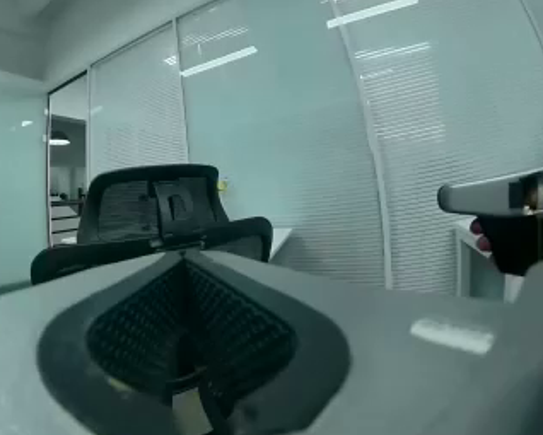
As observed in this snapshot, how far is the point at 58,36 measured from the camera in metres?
1.765

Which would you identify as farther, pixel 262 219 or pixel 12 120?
pixel 12 120

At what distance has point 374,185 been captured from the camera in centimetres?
136.6

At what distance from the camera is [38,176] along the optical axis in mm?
2078

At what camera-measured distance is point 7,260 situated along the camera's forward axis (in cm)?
186.7

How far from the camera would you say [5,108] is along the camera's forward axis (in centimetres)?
155.2

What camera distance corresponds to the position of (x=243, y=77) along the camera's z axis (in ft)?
4.645

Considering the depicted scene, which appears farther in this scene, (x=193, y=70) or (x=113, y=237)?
(x=193, y=70)

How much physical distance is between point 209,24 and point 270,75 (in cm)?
61.9

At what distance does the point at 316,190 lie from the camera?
4.731 ft

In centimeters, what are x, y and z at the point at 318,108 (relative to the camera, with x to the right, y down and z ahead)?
(27.7, -56.2, 135.7)

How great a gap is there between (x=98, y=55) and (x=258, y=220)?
2.321 metres

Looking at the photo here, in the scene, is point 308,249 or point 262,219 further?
point 308,249

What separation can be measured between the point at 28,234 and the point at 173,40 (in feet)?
8.544

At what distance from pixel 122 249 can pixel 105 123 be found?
77.12 inches

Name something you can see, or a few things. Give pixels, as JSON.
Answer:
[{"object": "chair", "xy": [156, 207]}]

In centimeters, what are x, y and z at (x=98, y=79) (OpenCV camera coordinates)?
(-152.1, -120.6, 171.6)

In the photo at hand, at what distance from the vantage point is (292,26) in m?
1.287
